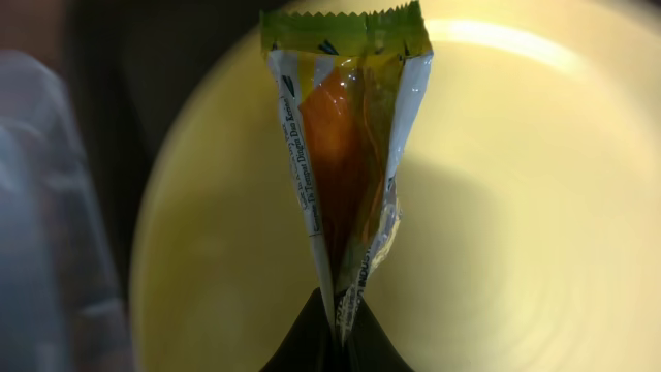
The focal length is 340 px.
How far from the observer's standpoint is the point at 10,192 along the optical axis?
0.116m

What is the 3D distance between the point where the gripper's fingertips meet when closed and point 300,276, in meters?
0.019

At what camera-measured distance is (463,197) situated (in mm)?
113

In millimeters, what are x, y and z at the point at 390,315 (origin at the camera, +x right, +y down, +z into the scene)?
(19, 42, 108)

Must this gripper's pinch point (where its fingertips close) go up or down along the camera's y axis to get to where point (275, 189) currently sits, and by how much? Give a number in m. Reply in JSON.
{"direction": "up", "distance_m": 0.033}

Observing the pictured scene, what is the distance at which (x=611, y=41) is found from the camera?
10.7 centimetres

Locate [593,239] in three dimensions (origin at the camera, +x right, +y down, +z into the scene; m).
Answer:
(0.086, 0.017, 0.110)

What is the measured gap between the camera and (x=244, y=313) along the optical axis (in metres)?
0.107

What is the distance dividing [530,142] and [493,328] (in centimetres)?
6.3

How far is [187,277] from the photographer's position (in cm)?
10.3

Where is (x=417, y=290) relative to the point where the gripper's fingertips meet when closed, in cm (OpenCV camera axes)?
(2.9, 0.0, 1.4)

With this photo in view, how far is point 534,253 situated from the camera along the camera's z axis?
0.360 ft

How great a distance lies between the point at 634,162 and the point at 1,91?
0.221 metres

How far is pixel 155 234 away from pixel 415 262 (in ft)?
0.269

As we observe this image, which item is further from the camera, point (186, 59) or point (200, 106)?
point (186, 59)

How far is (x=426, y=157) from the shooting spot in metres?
0.115

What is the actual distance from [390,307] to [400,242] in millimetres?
21

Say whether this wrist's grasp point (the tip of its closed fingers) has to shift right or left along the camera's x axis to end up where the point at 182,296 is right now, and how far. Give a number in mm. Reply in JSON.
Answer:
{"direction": "left", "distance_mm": 45}

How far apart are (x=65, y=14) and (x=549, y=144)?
0.186 meters

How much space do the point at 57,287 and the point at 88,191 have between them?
33 mm

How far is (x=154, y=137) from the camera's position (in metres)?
0.120

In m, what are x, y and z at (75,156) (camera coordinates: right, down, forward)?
(-0.089, -0.010, 0.115)

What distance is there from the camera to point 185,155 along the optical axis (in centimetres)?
10.4
